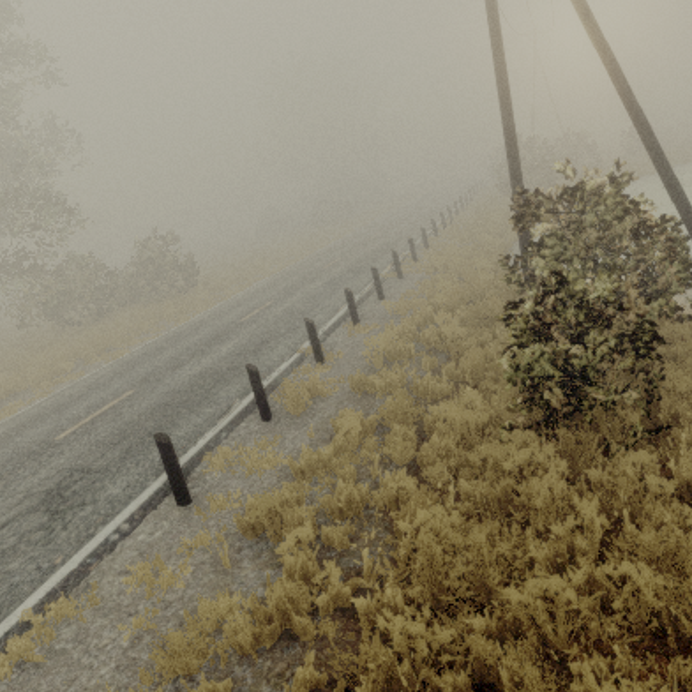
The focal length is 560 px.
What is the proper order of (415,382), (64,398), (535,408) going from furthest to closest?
(64,398) > (415,382) > (535,408)

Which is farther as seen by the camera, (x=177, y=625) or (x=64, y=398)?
(x=64, y=398)

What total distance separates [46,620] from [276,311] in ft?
40.4

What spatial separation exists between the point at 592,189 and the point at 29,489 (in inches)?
392

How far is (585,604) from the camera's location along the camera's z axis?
4.55 meters

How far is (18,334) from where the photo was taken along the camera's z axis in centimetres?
3083

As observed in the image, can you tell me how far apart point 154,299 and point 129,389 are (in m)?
17.3

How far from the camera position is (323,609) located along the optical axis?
5.45 meters

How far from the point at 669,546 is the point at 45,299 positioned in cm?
2431

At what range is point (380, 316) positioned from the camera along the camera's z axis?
1508 centimetres

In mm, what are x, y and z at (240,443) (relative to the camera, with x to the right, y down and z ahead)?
(-1630, 1471, 9214)

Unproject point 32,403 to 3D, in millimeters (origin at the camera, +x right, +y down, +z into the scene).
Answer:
(-8494, 1437, 16038)

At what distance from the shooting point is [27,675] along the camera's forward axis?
5.82 meters

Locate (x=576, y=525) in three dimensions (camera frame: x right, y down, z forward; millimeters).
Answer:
(2174, 1642, 5472)

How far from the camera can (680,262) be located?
8.38 meters

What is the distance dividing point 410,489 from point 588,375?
93.9 inches

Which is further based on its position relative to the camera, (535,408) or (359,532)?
(535,408)

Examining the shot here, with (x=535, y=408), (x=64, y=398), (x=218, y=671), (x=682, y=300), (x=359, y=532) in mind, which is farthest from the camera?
(x=64, y=398)

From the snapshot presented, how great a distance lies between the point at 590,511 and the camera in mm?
5181

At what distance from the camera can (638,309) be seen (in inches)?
237

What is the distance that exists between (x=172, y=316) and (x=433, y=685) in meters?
20.5

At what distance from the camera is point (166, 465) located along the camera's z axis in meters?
7.89

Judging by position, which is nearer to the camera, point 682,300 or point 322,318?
point 682,300
